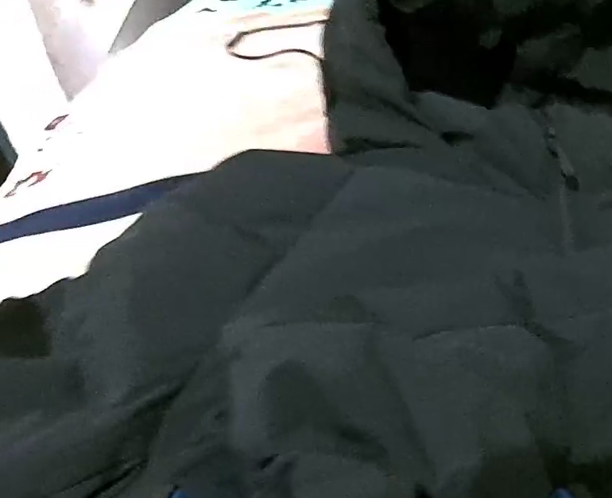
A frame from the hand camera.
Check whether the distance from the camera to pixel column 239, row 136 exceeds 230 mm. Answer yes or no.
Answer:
Yes.
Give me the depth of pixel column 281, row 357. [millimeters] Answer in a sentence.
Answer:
Pixel column 281, row 357 lies at roughly 139 mm from the camera.
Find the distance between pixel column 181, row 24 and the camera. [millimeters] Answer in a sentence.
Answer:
The camera is separated from pixel column 181, row 24 by 891 mm.
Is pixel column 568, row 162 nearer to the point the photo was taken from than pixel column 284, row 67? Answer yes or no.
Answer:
Yes.
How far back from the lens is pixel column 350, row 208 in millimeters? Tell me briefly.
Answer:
The scene depth at pixel column 350, row 208 is 237 mm.
